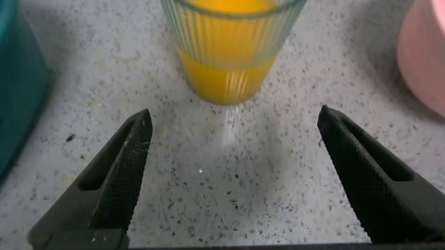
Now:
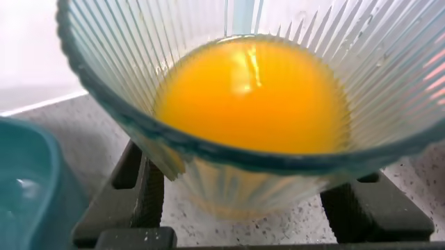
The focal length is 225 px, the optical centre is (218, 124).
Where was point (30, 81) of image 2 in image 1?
out of view
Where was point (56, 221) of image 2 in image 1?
[17, 57]
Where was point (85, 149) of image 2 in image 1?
[38, 23]
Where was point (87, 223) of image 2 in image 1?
on the gripper
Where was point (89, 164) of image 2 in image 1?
[45, 38]
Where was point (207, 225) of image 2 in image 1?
[182, 95]
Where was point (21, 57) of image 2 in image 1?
out of view
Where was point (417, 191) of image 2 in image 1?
[367, 72]
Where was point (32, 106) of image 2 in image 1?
out of view
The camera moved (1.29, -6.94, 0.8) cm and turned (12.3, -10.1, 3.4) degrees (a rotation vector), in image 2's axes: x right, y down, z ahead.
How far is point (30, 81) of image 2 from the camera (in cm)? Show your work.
Same point in image 1: out of view, so can't triangulate
Depth ≈ 28.6 cm
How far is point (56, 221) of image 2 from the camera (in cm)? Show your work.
Same point in image 1: (17, 57)
Lens distortion: small
Corrected for the turn = (17, 57) rotated by (-12.3, 10.1, -3.4) degrees = (82, 121)
Parallax in y = 121 - 221 = -100 px
Pixels from centre = 121 - 124 = -3 px
Depth = (focal length * move down - pixels from centre * move ahead) / parallax = (225 * (-6.94) - (-3) * 0.8) / (-100) = (-1561.5 - (-2.4)) / (-100) = -1559.1 / (-100) = 15.6 cm
